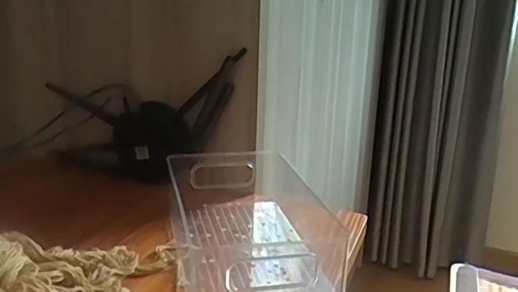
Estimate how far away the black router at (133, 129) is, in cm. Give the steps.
Edges: (45, 85), (246, 49)
True size ≈ 29.8 cm
Apparent size = sqrt((246 - 45)^2 + (85 - 49)^2) = 204 px
Focal length ≈ 550 px
Depth = focal length * true size / apparent size = 550 * 29.8 / 204 = 80.3 cm
